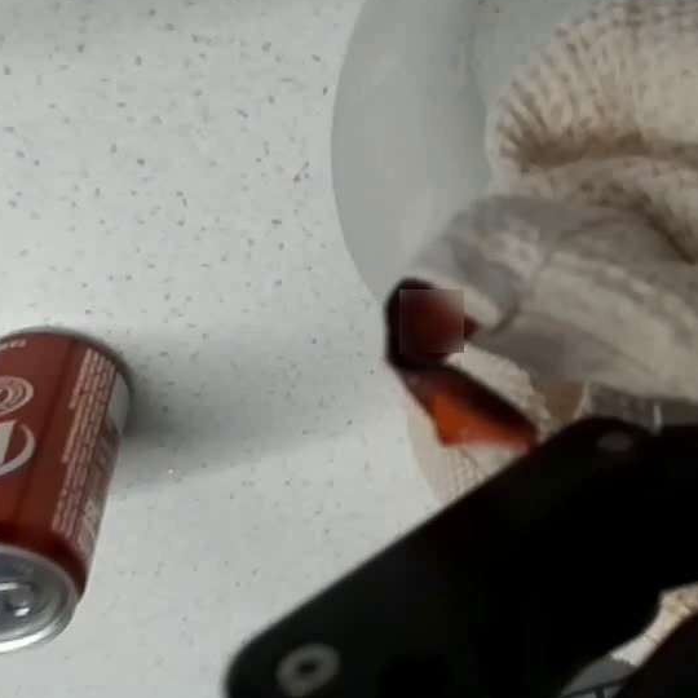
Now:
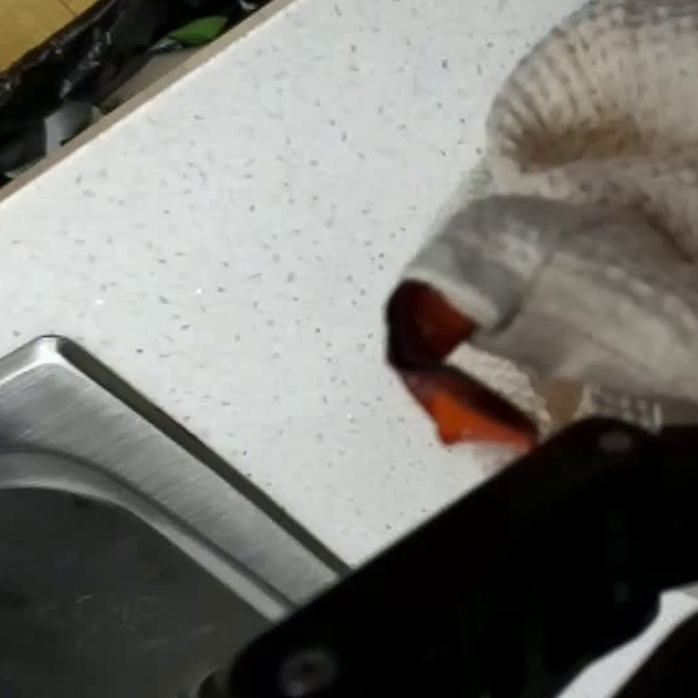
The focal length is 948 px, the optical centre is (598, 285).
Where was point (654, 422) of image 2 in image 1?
moved
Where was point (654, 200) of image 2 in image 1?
moved
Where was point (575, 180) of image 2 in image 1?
moved
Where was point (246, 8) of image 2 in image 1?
out of view
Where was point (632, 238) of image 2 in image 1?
moved
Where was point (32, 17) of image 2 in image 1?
out of view
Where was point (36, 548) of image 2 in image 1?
out of view
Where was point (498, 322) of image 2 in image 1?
moved
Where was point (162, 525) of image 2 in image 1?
out of view
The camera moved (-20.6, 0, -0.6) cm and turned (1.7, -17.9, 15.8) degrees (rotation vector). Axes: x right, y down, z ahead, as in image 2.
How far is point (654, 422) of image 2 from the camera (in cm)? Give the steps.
Same point in image 1: it moved, so can't triangulate
Depth by eye ≈ 13.3 cm
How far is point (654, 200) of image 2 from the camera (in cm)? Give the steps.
Same point in image 1: it moved, so can't triangulate
Depth by eye ≈ 13.8 cm
